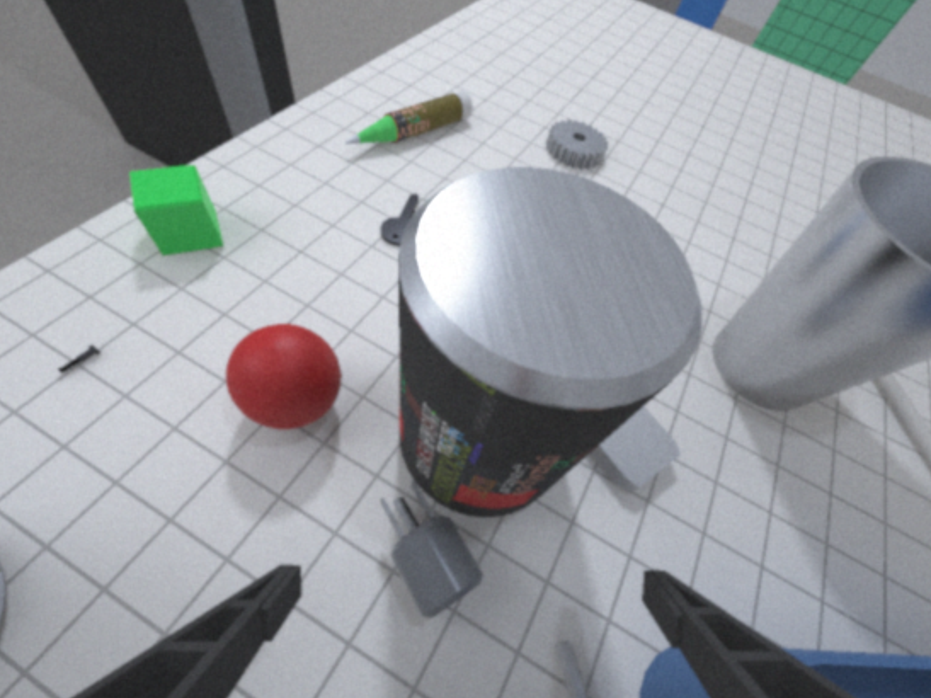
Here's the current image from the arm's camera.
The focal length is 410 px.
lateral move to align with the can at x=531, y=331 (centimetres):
1.2 to the right
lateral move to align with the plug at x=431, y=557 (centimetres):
1.4 to the left
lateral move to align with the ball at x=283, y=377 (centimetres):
6.8 to the left
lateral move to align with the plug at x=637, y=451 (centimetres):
7.5 to the right
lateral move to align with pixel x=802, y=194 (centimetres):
26.7 to the right
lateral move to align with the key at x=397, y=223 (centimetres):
4.5 to the left
